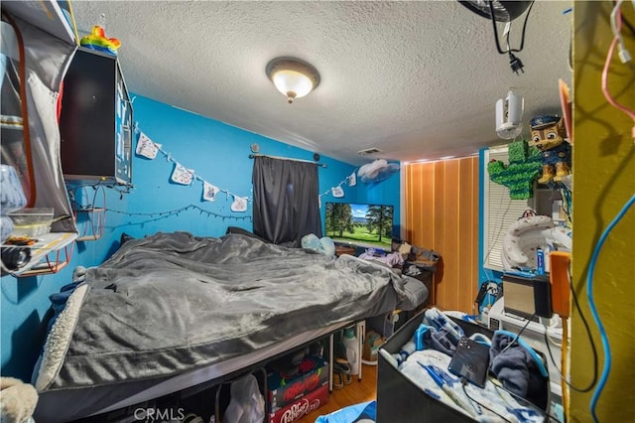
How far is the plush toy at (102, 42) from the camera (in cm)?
100.8
